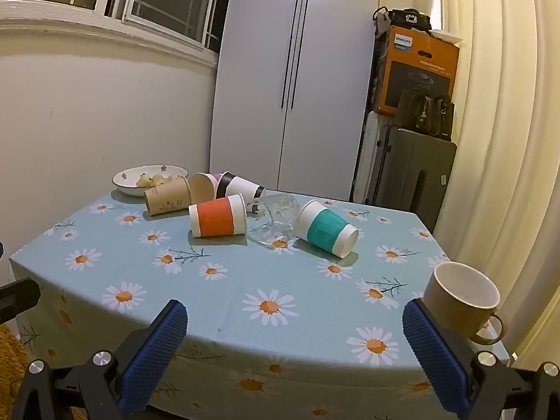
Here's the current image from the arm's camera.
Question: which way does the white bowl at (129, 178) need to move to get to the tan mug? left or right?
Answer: Right.

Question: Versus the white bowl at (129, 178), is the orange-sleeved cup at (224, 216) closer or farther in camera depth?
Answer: Closer.

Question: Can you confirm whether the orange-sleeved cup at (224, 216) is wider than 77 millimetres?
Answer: No.

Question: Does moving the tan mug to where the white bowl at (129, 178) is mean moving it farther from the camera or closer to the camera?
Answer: Farther.

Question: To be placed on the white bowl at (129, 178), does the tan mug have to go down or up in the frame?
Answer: Up.

